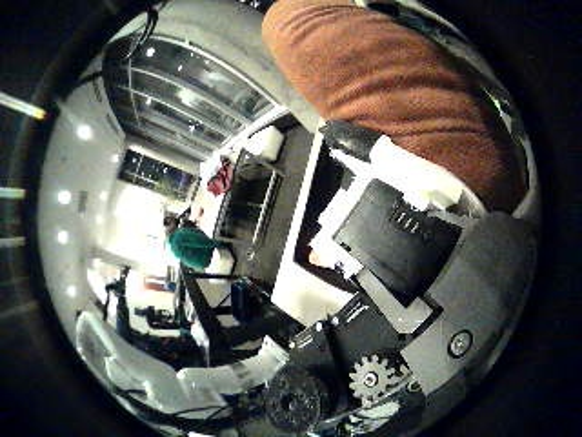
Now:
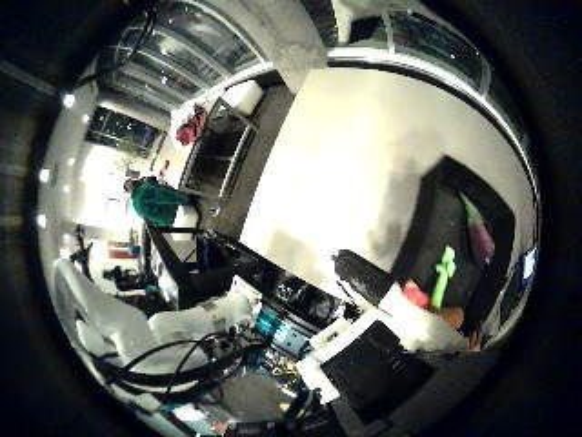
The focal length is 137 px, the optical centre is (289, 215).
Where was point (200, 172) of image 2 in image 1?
[233, 218]
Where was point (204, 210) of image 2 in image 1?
[239, 253]
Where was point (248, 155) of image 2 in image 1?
[278, 199]
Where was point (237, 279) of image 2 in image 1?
[267, 340]
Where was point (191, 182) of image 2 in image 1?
[225, 229]
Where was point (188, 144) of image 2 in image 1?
[219, 195]
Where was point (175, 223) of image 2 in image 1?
[210, 268]
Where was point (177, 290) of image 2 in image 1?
[208, 341]
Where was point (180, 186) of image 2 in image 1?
[215, 234]
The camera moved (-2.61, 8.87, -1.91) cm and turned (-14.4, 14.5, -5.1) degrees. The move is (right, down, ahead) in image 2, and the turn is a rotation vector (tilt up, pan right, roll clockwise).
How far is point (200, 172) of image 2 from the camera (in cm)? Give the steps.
Match in image 1: (233, 218)
Lens distortion: too large to triangulate
Depth ≈ 194.6 cm
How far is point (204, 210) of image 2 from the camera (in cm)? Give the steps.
Match in image 1: (239, 253)
Lens distortion: too large to triangulate
Depth ≈ 179.5 cm
